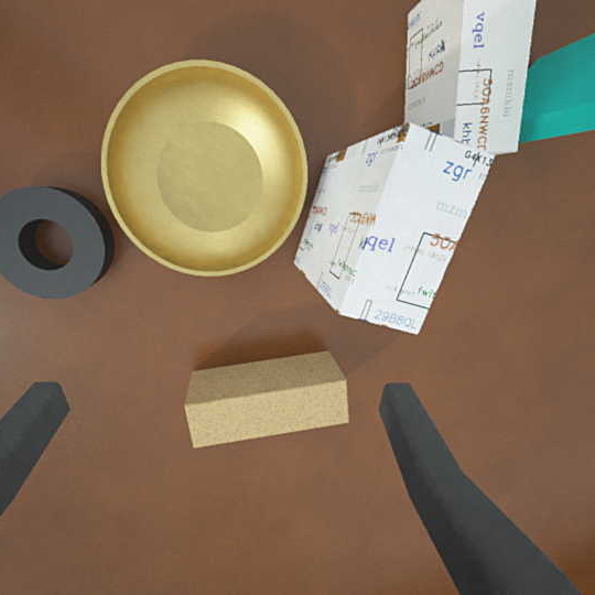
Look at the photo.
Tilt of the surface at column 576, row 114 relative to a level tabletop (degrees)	90 deg
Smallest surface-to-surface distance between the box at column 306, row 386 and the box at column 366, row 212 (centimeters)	6.1 cm
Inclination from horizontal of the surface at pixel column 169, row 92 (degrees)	53 deg
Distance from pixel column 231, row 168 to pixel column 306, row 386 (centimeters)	15.3 cm
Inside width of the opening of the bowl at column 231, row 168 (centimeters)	11.3 cm
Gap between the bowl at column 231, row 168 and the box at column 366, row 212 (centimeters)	1.2 cm
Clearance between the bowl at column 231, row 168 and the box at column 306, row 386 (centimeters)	7.9 cm
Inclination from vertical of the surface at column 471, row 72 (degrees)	90 deg
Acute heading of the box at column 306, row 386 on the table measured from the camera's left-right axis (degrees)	5 deg
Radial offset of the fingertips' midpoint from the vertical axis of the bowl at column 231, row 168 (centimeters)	5.6 cm
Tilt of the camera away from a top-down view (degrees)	19 deg
